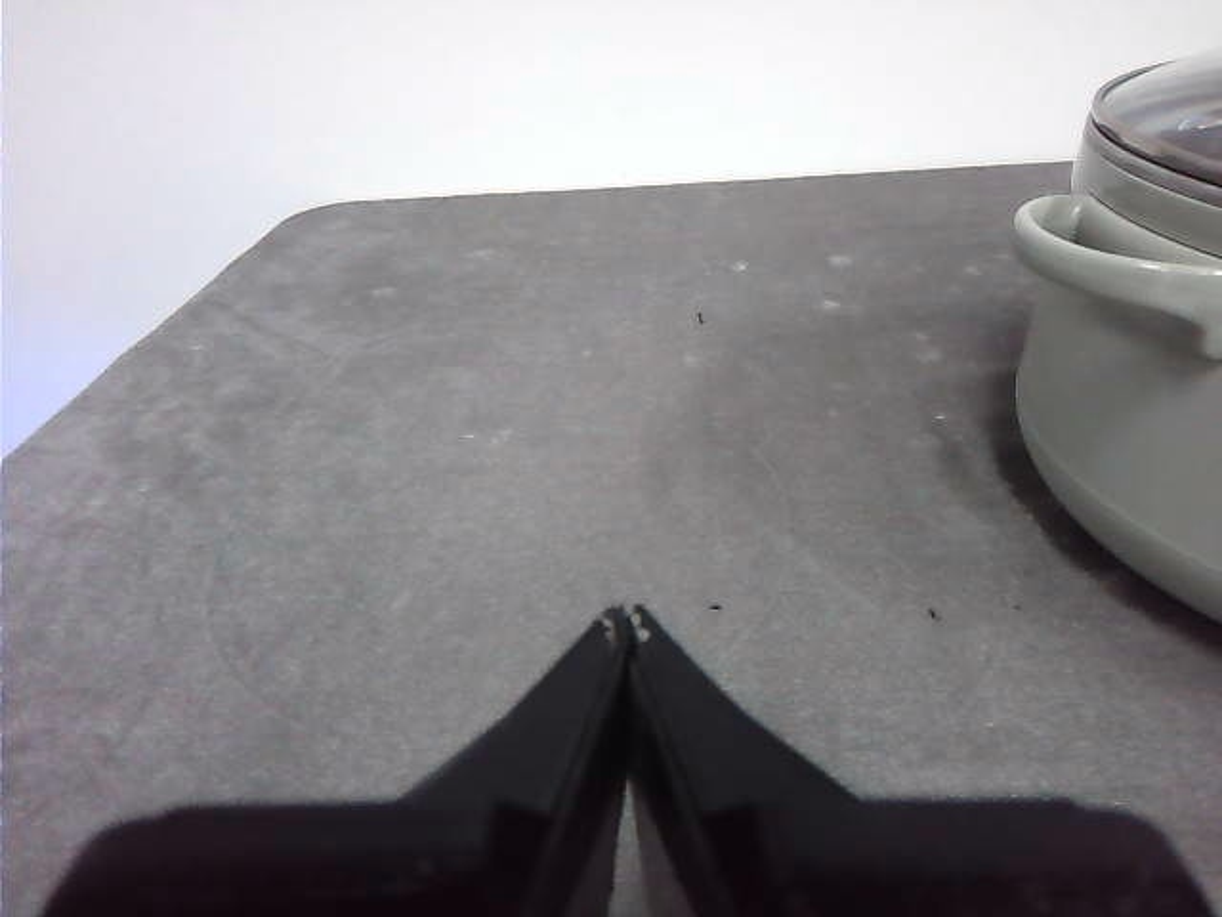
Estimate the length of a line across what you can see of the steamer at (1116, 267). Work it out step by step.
True size ~ 17.5 cm
Edge pixels: (1116, 79), (1116, 554)
Apparent size = 554 - 79 = 475 px
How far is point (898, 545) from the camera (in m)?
0.330
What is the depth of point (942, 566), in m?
0.318
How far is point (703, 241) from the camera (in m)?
0.625
